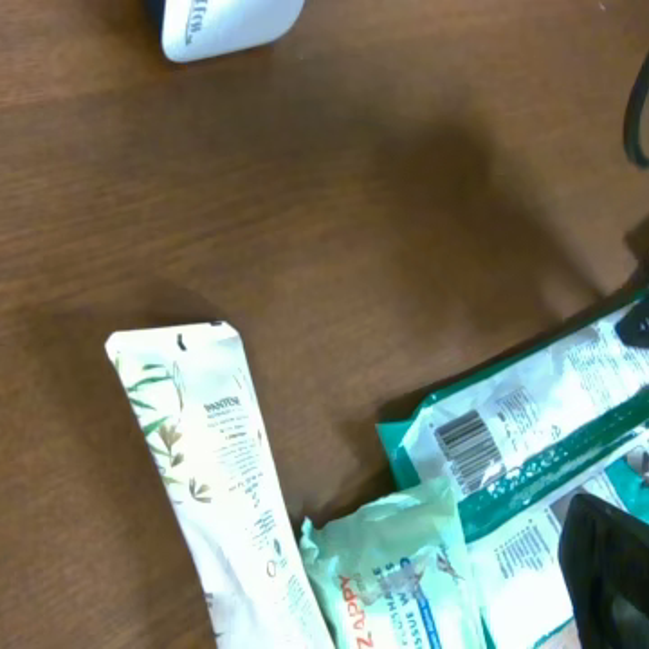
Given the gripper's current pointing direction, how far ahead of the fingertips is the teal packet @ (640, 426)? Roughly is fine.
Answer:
21 cm in the pointing direction.
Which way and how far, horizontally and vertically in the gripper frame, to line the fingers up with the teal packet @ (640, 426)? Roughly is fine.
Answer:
You'd move 21 cm right and 13 cm down.
